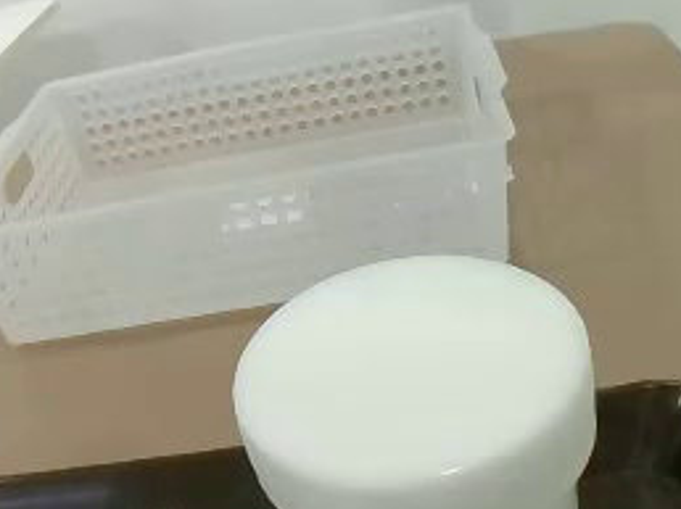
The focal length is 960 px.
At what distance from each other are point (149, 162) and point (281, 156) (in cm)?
9.3

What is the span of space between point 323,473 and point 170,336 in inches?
14.43

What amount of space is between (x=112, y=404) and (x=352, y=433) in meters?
0.34

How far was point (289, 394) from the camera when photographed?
12.2 centimetres

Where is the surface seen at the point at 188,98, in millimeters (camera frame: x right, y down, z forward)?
(-100, -102, 617)

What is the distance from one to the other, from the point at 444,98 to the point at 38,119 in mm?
268

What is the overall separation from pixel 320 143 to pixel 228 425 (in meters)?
0.27

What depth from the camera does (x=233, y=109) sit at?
620mm

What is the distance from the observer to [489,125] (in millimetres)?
461

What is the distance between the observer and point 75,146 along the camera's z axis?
2.085ft

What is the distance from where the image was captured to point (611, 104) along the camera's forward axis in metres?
0.60

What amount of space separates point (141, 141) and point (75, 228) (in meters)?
0.20

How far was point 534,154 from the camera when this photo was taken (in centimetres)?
55.9

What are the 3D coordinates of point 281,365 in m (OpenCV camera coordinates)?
(-0.008, 0.015, 0.126)

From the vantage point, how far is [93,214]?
17.12 inches

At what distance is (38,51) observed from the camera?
1473 millimetres

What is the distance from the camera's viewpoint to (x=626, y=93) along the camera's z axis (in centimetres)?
61.0

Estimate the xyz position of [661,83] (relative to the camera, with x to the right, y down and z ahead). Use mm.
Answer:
(216, -117, 615)
